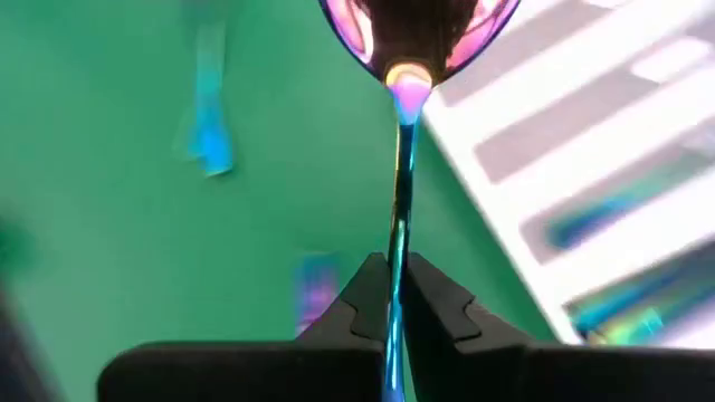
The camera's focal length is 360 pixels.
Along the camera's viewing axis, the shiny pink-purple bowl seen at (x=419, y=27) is 8.1 cm out.
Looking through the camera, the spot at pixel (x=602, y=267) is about 21.3 cm away.
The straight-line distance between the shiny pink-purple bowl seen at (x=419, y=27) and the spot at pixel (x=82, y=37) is 29.7 cm.
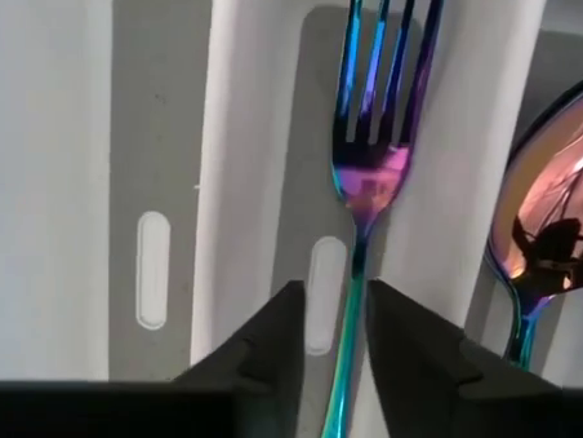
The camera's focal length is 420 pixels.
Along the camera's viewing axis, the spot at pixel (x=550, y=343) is 13.0 cm out.
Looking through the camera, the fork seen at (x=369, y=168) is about 12.2 cm away.
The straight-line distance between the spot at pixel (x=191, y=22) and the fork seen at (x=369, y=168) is 6.6 cm.
